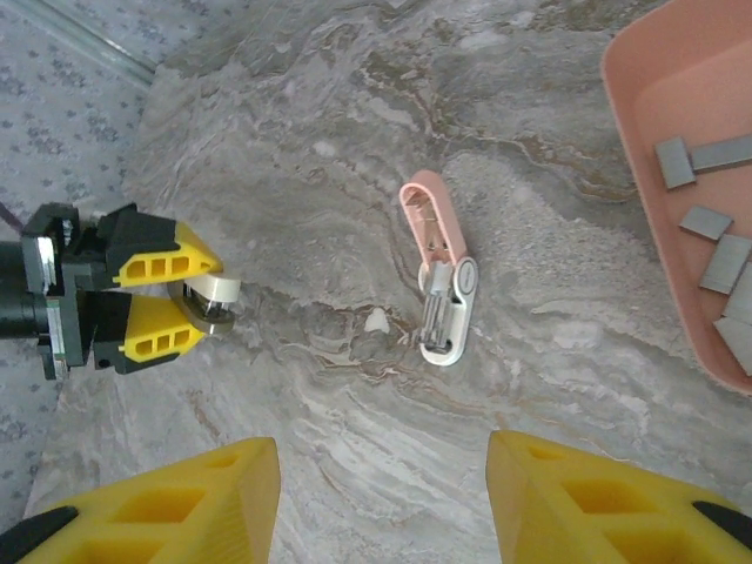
**To line the hand up with the salmon tray at <693, 82>, how far left or right, and how far up or down?
A) right by 16.5 cm / up by 6.5 cm B) right by 16.5 cm / down by 6.5 cm C) left by 16.5 cm / down by 6.5 cm D) left by 16.5 cm / up by 6.5 cm**
A

**Horizontal alignment with the stapler at <437, 276> requires moving which way, left or right?
A) left B) right**
B

**Work out how far the stapler at <437, 276> is from the camera's viewpoint.
A) 48.3 cm B) 146.2 cm C) 84.0 cm D) 27.7 cm**
D

**By how much should the gripper move forward to bring its tips level with the salmon tray at <693, 82>?
A) 79.3 cm B) 38.7 cm C) 162.5 cm D) 18.9 cm**
D

